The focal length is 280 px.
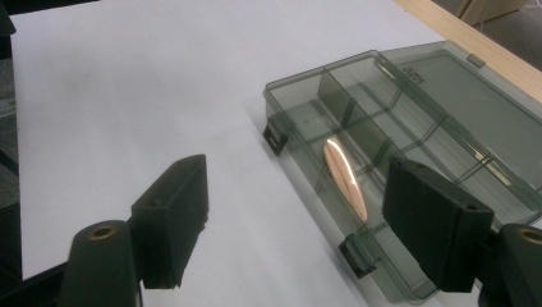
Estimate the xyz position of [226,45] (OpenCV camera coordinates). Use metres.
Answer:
(-0.054, -0.134, 0.345)

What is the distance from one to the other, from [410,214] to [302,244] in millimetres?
140

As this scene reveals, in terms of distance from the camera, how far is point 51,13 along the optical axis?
0.36 metres

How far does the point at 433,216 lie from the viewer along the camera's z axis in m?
0.07

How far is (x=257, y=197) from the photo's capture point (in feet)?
0.77

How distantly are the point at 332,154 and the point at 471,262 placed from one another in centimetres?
18.1

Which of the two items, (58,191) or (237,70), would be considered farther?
(237,70)

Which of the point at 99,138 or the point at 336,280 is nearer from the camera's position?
the point at 336,280

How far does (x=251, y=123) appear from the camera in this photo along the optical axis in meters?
0.28

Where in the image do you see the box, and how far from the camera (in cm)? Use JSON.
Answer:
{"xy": [398, 122], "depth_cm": 28.3}

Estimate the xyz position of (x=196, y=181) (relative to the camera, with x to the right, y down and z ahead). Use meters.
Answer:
(-0.023, 0.008, 0.086)

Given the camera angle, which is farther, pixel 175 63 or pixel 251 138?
pixel 175 63

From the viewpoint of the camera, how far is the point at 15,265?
203 millimetres

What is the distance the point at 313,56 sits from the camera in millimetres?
339

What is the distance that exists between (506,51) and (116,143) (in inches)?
20.26

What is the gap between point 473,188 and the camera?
241mm

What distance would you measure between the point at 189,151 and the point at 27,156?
0.14 metres

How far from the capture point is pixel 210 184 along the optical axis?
238 millimetres
